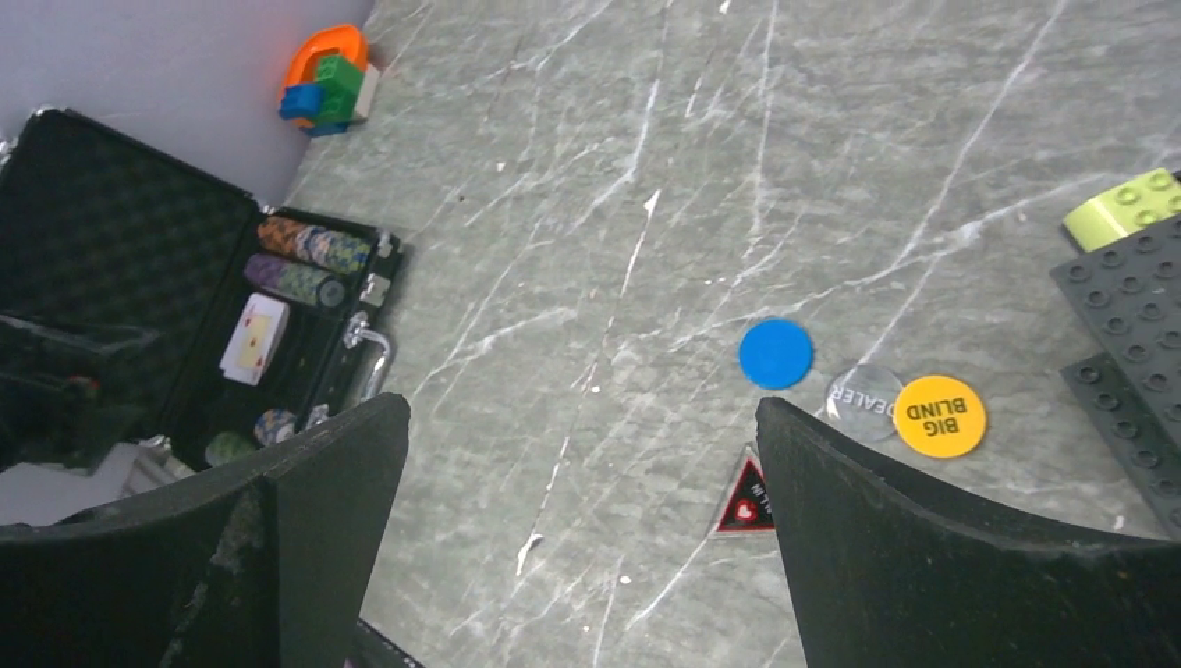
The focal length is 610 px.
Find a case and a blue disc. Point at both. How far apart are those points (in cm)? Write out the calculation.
Case: at (128, 237), depth ≈ 61.9 cm
Blue disc: at (776, 344), depth ≈ 42.6 cm
Difference in the image plane ≈ 62.2 cm
Depth difference = 61.9 - 42.6 = 19.3 cm
Straight-line distance = √(difference in the image plane² + depth difference²) = √(62.2² + 19.3²) = 65.1 cm
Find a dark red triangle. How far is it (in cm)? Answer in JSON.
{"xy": [748, 507], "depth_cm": 40.4}
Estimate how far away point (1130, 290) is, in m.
0.306
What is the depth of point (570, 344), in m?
0.506
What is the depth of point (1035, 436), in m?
0.347
